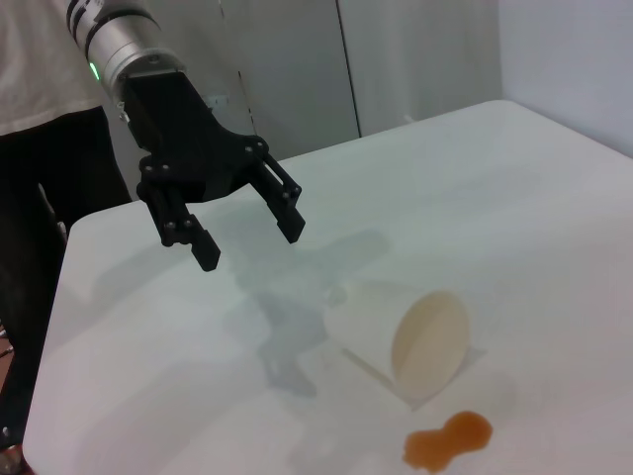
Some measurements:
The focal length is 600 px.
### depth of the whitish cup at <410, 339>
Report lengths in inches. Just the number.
17.7

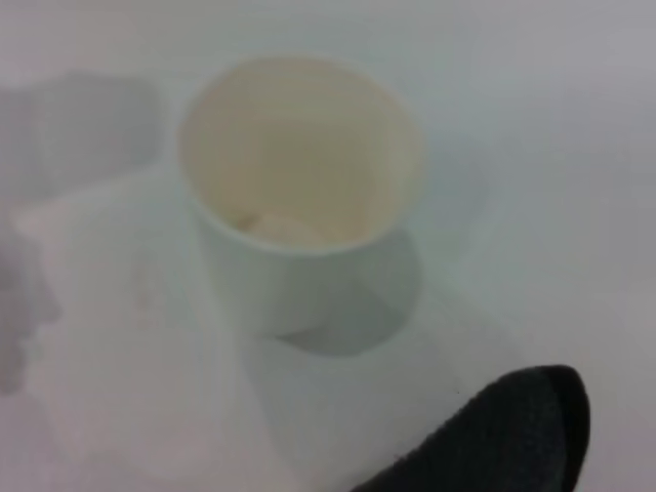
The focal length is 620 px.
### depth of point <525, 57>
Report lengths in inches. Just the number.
14.2

